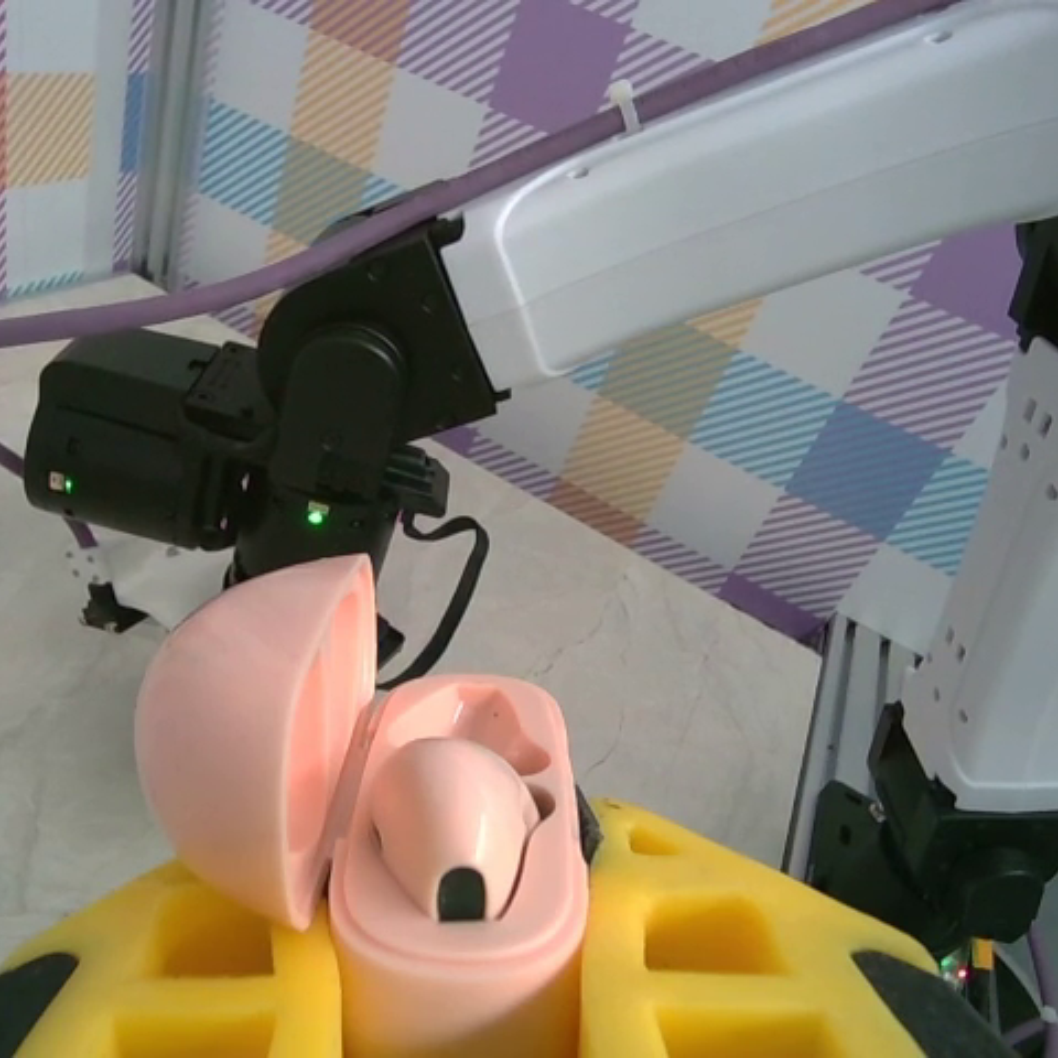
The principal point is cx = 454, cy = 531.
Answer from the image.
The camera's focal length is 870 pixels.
**Question:** how far is the earbud from the camera along each axis (x forward, y left, z up)? give three numbers in cm.
**Answer:** [6.3, 0.0, -2.1]

